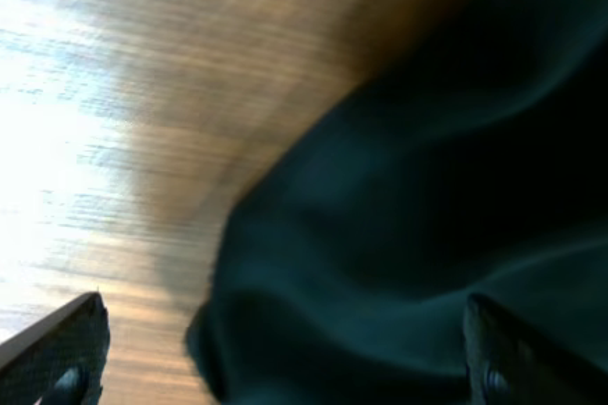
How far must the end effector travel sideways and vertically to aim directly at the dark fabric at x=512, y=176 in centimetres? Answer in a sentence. Move the gripper 5 centimeters to the right and 2 centimeters up.
